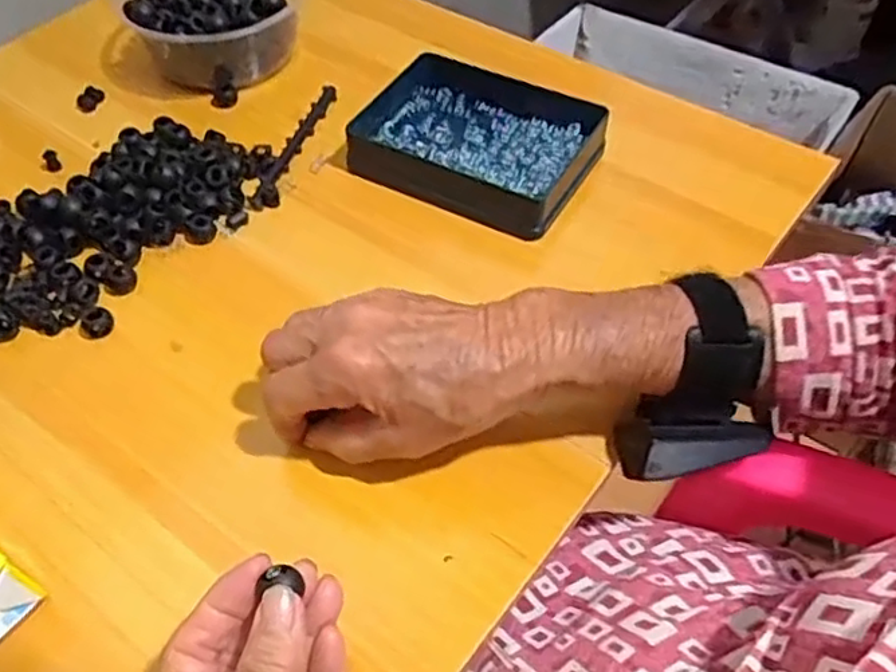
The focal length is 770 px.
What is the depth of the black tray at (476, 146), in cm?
52.4
